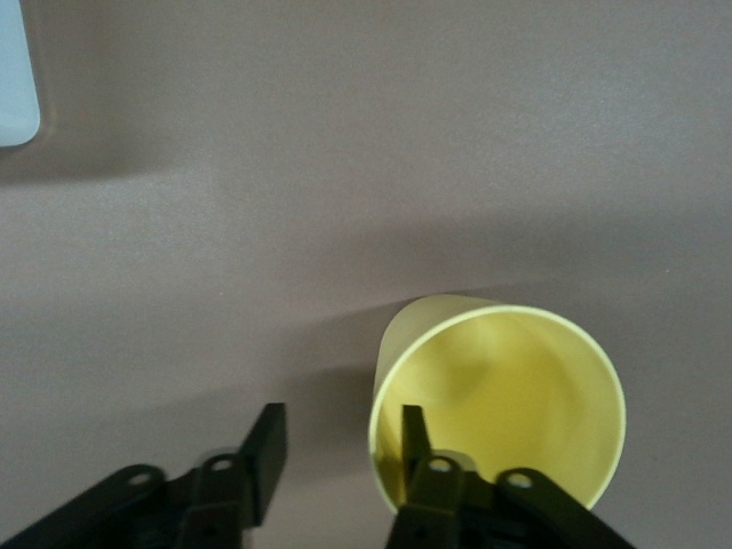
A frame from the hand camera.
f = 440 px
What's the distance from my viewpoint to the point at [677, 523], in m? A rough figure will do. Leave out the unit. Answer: 0.23
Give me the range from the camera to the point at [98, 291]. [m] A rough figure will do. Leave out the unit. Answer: 0.20
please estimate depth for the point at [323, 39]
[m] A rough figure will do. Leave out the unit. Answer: 0.19
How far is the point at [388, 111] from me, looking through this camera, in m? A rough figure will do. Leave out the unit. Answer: 0.19
